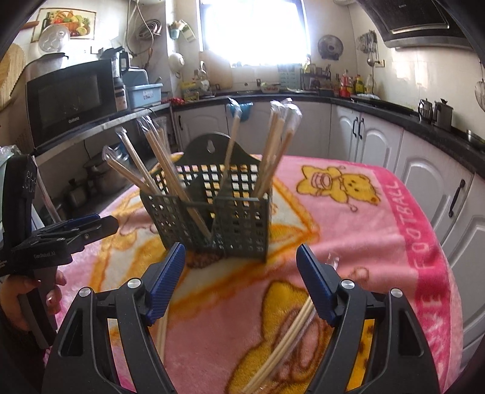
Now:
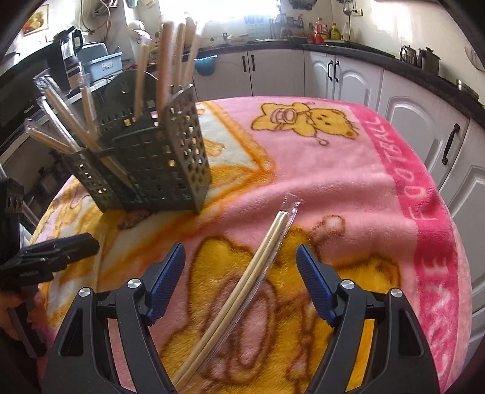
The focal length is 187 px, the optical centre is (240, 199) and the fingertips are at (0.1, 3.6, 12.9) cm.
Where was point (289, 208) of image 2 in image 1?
[332, 262]
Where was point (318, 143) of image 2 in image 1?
[350, 209]
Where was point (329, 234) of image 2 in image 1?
[358, 279]
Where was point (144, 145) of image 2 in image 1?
[241, 209]
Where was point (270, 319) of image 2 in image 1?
[320, 335]
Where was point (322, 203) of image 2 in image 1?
[354, 259]
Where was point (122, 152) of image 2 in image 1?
[218, 209]
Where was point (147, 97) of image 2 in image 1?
[232, 162]
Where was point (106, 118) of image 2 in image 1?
[184, 167]
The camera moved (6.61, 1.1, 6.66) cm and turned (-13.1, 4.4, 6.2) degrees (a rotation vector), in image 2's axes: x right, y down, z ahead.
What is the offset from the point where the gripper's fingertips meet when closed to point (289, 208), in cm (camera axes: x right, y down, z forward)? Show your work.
Match in image 1: (332, 262)
Lens distortion: too large to triangulate
Depth ≈ 18.1 cm
Right of the camera = (x − centre x) × depth ÷ focal length = (289 − 240) × 18.1 ÷ 187 = 4.7 cm
Down from the camera = (y − centre y) × depth ÷ focal length = (208 − 199) × 18.1 ÷ 187 = 0.9 cm
From the fingertips = (right, down, depth) − fingertips = (4.7, 0.9, 18.1) − (0.1, 3.6, 12.9) = (4.6, -2.7, 5.2) cm
Would closing now pinch that exact spot? no
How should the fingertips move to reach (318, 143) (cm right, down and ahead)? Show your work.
Match in image 1: (350, 209)
Lens distortion: too large to triangulate
Depth ≈ 26.8 cm
Right of the camera ≈ 12.4 cm
Down from the camera ≈ -8.8 cm
From the fingertips = (right, down, depth) − fingertips = (12.4, -8.8, 26.8) − (0.1, 3.6, 12.9) = (12.3, -12.4, 13.9) cm
Would closing now pinch that exact spot? no
